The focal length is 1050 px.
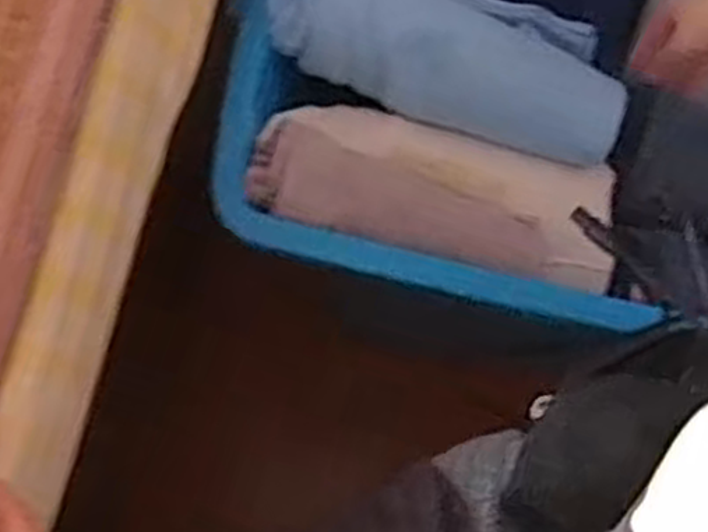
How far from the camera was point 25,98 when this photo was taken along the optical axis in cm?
57.6

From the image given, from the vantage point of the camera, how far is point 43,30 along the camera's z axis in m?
0.581

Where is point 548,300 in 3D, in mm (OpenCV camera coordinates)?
(126, 23, 674)

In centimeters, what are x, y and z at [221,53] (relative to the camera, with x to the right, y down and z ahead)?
(-9.5, -15.3, 76.3)

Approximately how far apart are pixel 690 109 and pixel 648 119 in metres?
0.039

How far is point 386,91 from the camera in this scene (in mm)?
774

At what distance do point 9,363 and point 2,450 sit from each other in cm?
4.6

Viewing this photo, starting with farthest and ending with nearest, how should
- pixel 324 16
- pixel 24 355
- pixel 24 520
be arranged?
pixel 324 16 > pixel 24 355 > pixel 24 520

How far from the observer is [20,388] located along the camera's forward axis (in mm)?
529

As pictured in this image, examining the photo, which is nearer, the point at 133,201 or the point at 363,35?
the point at 133,201

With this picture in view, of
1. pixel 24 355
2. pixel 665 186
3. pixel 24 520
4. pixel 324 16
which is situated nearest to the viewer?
pixel 24 520

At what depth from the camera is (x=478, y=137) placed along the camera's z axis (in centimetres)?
79.0

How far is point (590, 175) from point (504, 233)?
0.102 m

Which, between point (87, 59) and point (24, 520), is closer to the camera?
point (24, 520)

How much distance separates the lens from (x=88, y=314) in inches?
21.91

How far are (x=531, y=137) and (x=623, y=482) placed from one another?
0.353 metres

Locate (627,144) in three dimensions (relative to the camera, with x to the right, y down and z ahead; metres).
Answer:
(0.223, -0.099, 0.844)

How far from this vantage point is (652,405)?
50.6 centimetres

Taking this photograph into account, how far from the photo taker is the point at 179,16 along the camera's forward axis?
630mm

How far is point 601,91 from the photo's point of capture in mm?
796

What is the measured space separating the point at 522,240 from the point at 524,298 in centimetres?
8.0

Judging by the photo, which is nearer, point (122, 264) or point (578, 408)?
point (578, 408)

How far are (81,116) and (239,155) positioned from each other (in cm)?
16.1
